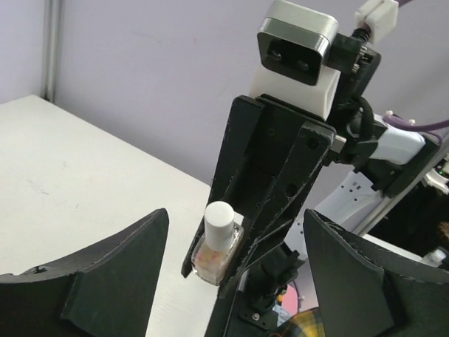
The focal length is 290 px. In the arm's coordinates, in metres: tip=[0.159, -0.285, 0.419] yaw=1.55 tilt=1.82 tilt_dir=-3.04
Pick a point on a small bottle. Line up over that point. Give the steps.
Small bottle: at (217, 245)
Going straight down, the gripper lands at: (227, 228)
Error right in the picture ≈ 0.000 m
Error up in the picture ≈ 0.000 m
Picture right, in the arm's axes = (cos(yaw), sin(yaw)) = (cos(1.55), sin(1.55)) = (0.021, 1.000)
Picture up, in the arm's axes = (-sin(yaw), cos(yaw)) = (-1.000, 0.021)
Move = error right × picture right + error up × picture up = 0.000 × (0.021, 1.000) + 0.000 × (-1.000, 0.021) = (0.000, 0.000) m
Target = tip + move = (0.159, -0.285) + (0.000, 0.000) = (0.159, -0.285) m
Length of the move = √(0.000² + 0.000²) = 0.000 m
Lined up to begin with (within 0.02 m)? 0.000 < 0.02, so yes
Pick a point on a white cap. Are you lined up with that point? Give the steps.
White cap: at (218, 217)
Going straight down, the gripper lands at: (227, 228)
Error right in the picture ≈ -0.007 m
Error up in the picture ≈ -0.001 m
Picture right, in the arm's axes = (cos(yaw), sin(yaw)) = (cos(1.55), sin(1.55)) = (0.021, 1.000)
Picture up, in the arm's axes = (-sin(yaw), cos(yaw)) = (-1.000, 0.021)
Move = error right × picture right + error up × picture up = -0.007 × (0.021, 1.000) + (-0.001) × (-1.000, 0.021) = (0.001, -0.007) m
Target = tip + move = (0.159, -0.285) + (0.001, -0.007) = (0.160, -0.292) m
Length of the move = √(0.001² + (-0.007)²) = 0.007 m
Lined up (within 0.02 m)? 0.007 < 0.02, so yes
